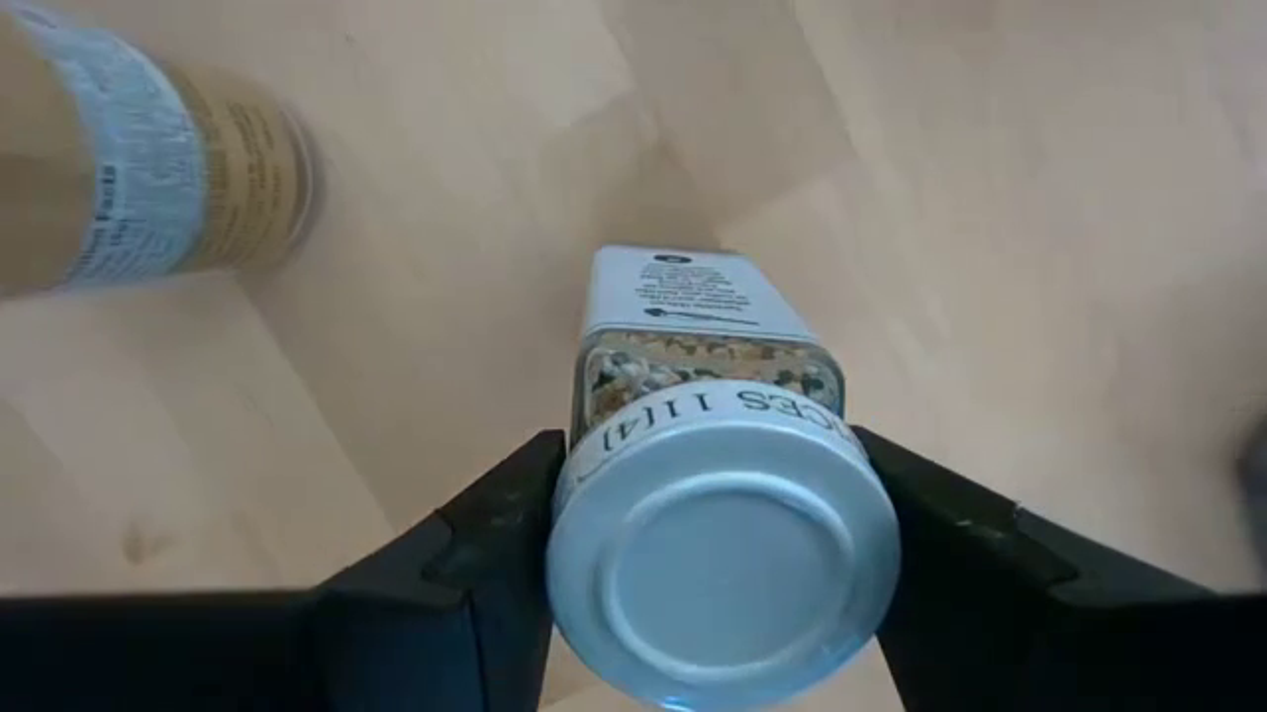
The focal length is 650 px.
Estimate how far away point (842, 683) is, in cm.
22.5
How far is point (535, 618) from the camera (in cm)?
8.7
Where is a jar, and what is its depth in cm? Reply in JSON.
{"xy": [723, 552], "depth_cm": 7.9}
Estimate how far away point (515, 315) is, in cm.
20.5
